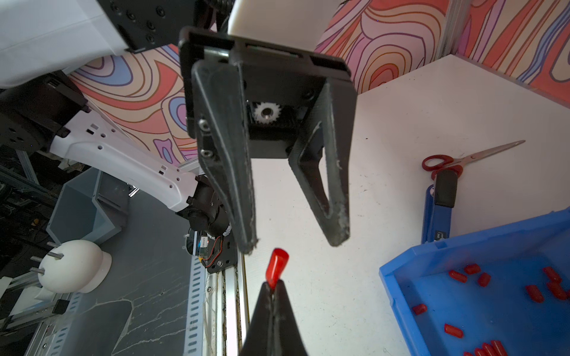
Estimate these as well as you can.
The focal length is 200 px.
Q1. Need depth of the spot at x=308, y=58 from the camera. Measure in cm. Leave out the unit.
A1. 11.6

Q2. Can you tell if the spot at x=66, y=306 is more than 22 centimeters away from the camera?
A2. yes

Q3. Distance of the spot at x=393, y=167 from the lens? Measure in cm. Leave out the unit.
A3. 44.8

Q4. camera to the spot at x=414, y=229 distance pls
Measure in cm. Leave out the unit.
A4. 36.3

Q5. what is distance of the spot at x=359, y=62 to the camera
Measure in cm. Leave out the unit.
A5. 60.4

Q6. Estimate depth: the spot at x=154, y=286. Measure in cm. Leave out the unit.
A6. 46.8

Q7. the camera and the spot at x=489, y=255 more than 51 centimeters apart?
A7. no

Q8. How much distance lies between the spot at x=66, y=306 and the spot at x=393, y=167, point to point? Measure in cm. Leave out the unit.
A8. 88.0

